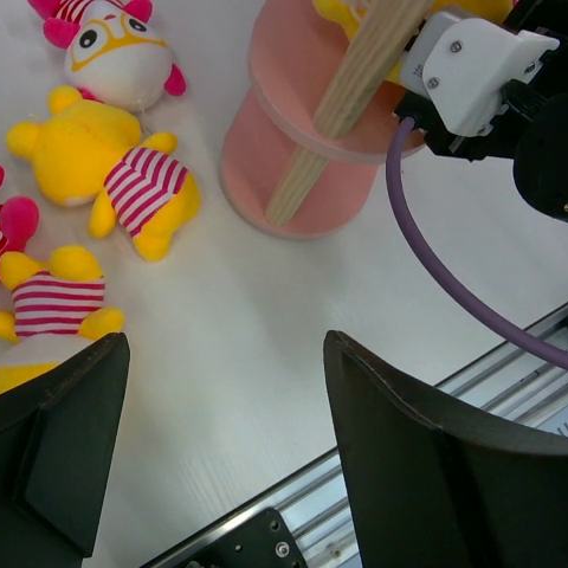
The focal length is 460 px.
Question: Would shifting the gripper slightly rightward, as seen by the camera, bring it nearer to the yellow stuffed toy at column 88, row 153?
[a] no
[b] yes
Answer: a

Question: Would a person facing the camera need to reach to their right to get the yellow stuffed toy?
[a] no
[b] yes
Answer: b

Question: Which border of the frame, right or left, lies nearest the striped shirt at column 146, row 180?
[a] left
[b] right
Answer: a

